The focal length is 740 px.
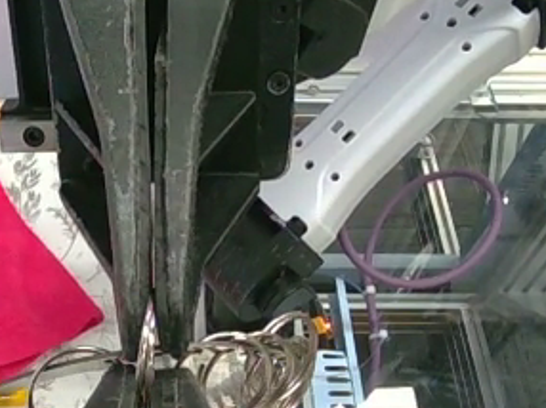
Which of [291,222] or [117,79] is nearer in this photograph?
[117,79]

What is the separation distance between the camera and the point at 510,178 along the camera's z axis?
0.870 meters

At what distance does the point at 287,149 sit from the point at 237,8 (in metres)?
0.041

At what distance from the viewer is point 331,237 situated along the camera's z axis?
0.500m

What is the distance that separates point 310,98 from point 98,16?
1.669 ft

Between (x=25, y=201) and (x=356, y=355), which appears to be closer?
(x=356, y=355)

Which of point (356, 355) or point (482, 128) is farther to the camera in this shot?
point (482, 128)

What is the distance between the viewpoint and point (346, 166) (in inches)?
18.99

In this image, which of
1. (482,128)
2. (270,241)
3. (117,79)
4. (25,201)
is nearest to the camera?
(117,79)

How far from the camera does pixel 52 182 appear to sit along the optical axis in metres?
0.674

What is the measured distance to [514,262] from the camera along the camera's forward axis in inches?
31.23

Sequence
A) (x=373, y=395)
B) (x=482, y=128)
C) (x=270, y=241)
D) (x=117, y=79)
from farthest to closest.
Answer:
1. (x=482, y=128)
2. (x=373, y=395)
3. (x=270, y=241)
4. (x=117, y=79)

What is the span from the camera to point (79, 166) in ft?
0.609

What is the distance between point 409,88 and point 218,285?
0.170 m

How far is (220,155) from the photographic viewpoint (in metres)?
0.190

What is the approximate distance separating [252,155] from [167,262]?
7.1 cm

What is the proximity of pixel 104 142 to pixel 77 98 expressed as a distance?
43 mm

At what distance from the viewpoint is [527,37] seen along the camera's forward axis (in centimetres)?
48.2

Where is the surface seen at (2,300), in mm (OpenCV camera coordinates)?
(-214, 75, 562)

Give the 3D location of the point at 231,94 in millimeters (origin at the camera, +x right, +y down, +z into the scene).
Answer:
(-10, -26, 184)

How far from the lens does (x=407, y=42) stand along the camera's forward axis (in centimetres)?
49.0

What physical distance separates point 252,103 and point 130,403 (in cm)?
9.5

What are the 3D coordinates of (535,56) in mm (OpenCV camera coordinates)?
(278, -156, 872)
